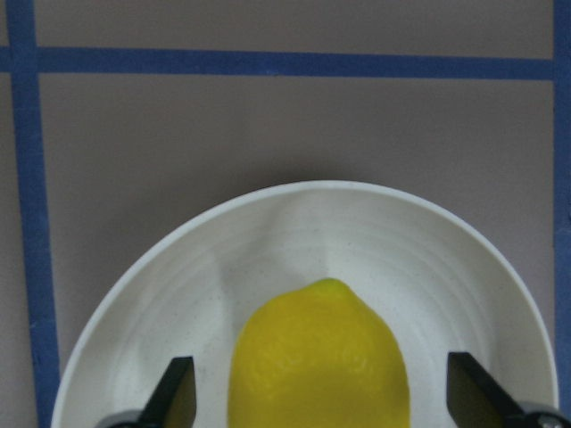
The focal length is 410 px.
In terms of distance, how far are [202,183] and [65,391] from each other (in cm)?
8.8

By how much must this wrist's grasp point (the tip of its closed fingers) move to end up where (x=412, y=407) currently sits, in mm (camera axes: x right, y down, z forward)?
(44, 29, 25)

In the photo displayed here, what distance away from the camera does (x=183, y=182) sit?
0.168 m

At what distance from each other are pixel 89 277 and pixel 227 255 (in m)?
0.056

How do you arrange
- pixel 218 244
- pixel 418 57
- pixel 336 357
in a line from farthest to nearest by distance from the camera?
pixel 418 57
pixel 218 244
pixel 336 357

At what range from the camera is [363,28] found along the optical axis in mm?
176

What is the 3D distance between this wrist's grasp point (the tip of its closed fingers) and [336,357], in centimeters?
3.5

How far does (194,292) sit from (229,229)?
0.099ft

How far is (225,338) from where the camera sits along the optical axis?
0.555 feet

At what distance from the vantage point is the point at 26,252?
16.0 cm

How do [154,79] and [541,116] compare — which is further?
[541,116]

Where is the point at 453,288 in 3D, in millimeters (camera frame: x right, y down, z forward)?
(71, 32, 178)

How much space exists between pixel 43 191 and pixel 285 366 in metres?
0.114

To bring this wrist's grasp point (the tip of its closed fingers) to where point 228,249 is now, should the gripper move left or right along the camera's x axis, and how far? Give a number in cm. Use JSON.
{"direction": "left", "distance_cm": 3.5}

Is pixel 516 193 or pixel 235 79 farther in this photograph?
pixel 516 193

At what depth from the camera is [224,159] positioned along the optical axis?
0.558 ft

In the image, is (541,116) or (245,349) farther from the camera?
(541,116)

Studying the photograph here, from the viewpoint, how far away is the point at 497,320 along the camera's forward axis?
178 millimetres

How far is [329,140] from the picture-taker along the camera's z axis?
17.7 cm

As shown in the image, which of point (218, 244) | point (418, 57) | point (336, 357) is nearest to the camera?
point (336, 357)

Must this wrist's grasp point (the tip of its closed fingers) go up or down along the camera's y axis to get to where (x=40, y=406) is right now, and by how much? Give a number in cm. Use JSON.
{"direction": "down", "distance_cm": 1.9}

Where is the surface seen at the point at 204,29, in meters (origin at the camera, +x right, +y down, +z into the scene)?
(-0.033, -0.074, 0.166)

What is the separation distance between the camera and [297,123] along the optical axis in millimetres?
174

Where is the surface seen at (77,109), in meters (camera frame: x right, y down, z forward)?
(-0.081, -0.041, 0.160)

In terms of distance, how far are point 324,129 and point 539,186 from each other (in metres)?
0.106

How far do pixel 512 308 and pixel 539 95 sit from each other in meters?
0.099

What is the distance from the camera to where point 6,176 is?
157mm
